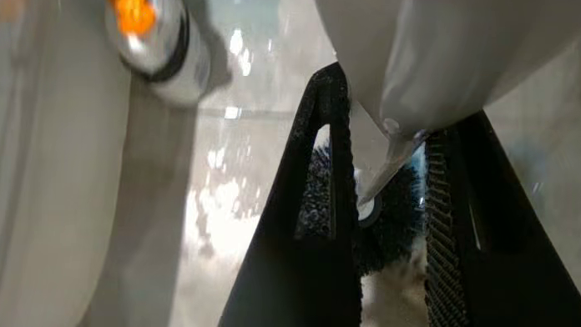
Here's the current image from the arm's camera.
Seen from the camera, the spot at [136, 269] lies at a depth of 68.4 cm.
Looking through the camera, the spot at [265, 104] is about 69.7 cm away.
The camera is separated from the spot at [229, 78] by 69.9 cm.
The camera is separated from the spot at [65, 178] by 54.4 cm.
